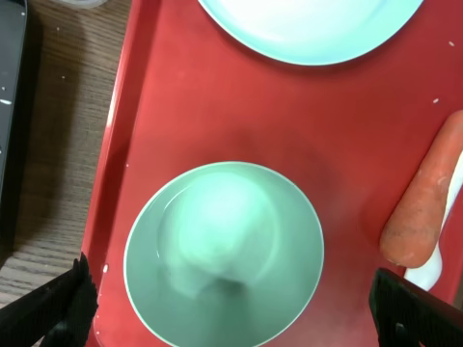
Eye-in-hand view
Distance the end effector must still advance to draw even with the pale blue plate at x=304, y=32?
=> 7 in
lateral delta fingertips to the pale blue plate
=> right by 2 in
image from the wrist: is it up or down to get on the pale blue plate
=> up
